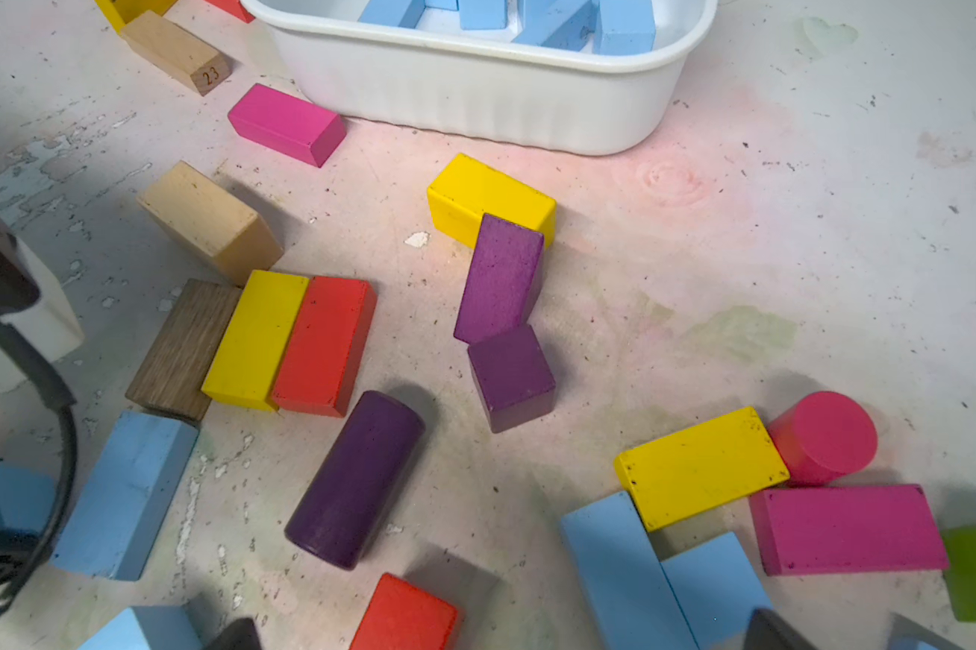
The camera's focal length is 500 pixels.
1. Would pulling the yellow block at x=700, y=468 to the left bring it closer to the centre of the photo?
yes
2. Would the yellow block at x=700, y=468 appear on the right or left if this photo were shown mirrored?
left
